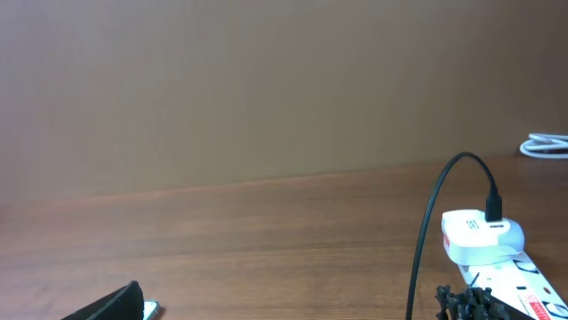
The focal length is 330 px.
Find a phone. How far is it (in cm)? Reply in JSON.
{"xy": [153, 308], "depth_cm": 35.6}
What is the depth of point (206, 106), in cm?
60.1
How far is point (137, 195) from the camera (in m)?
0.68
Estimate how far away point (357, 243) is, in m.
0.42
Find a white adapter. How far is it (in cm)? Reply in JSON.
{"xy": [482, 243], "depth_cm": 30.7}
